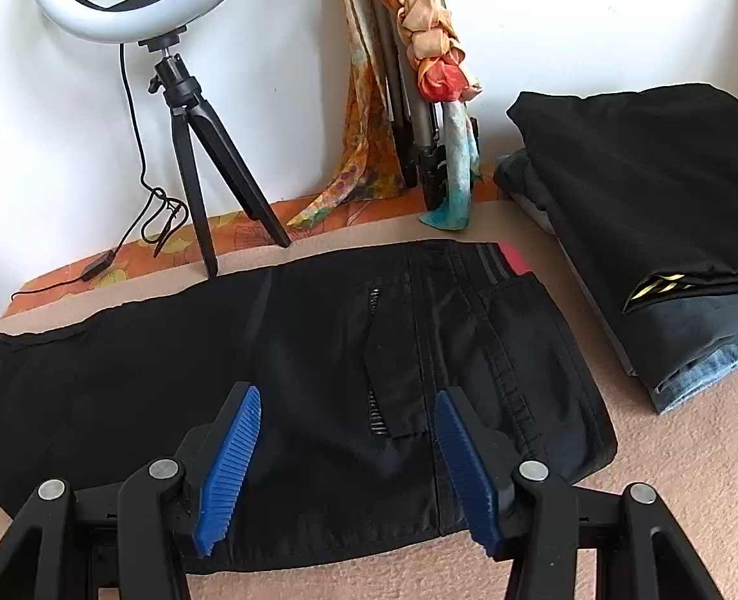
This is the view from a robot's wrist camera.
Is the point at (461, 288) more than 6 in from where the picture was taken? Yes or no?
yes
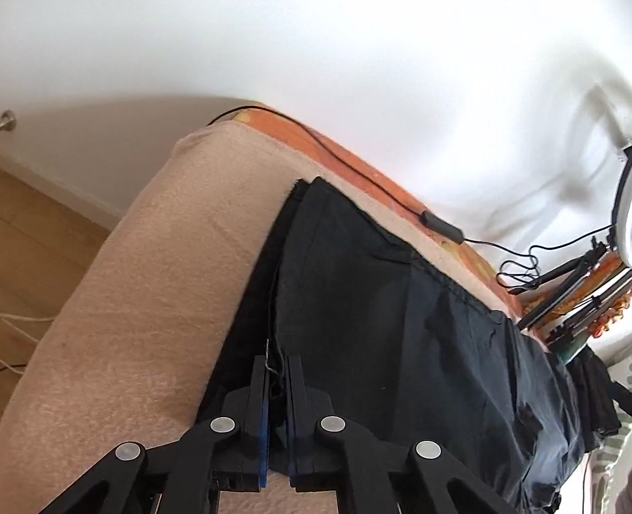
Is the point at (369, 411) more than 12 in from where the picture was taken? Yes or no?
no
